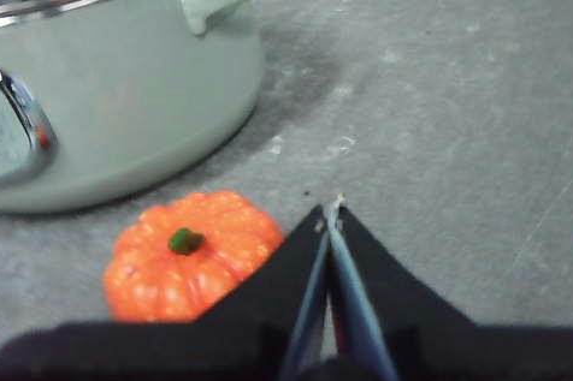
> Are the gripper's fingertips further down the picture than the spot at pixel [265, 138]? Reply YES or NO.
YES
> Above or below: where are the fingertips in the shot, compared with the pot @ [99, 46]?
Below
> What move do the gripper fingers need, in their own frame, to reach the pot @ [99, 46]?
Left by 0.123 m, then up by 0.001 m, then forward by 0.169 m
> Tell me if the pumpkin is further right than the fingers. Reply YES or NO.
NO
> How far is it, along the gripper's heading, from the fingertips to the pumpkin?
0.082 m
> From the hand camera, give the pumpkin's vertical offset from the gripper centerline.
Down by 0.066 m
